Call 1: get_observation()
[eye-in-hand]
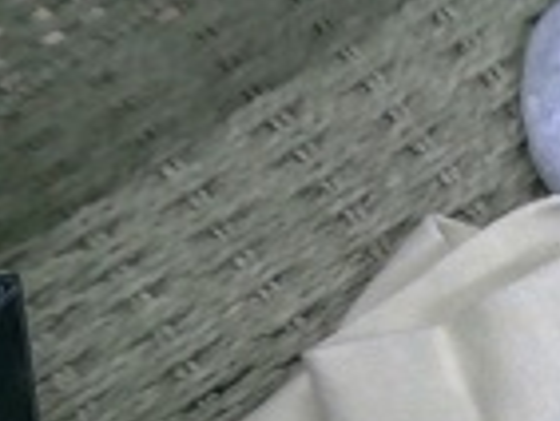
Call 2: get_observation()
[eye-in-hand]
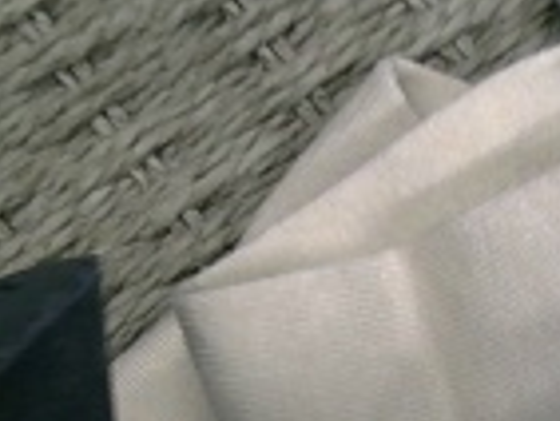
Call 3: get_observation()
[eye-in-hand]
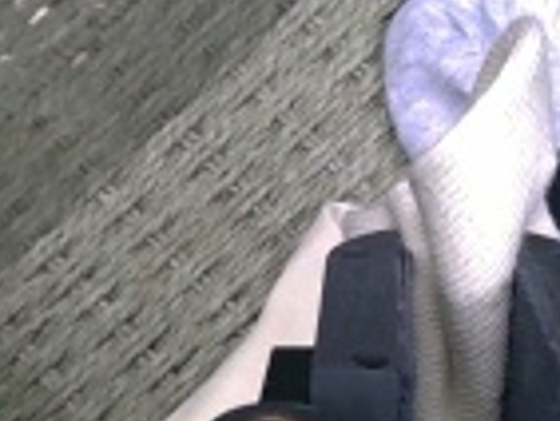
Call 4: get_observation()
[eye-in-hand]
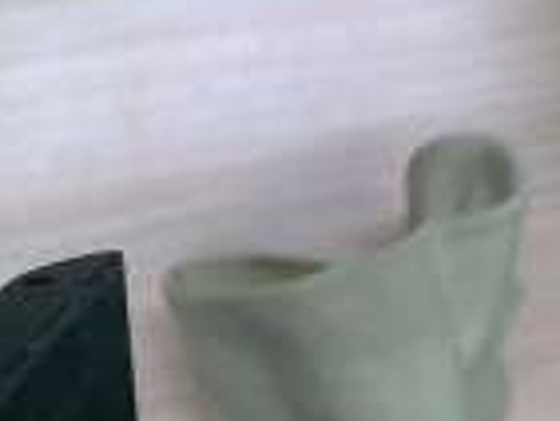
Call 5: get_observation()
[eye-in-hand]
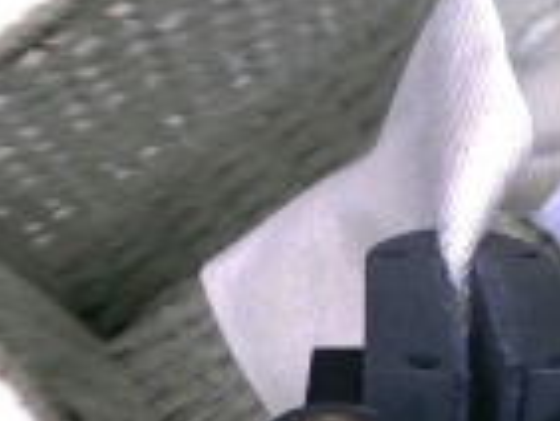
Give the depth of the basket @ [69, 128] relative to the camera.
~0.274 m
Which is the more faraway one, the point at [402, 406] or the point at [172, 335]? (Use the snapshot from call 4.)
the point at [172, 335]
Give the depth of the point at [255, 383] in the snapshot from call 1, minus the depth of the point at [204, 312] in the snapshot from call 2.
0.097 m
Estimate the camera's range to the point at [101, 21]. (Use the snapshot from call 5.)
~0.245 m
